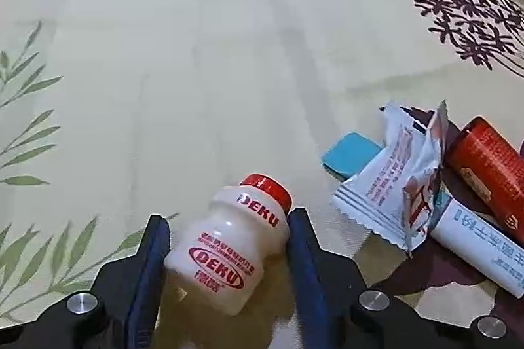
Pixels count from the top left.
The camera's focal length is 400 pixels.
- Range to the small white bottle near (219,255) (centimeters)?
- 9.9 centimeters.
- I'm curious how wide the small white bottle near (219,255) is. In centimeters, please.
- My estimate is 2.0 centimeters.
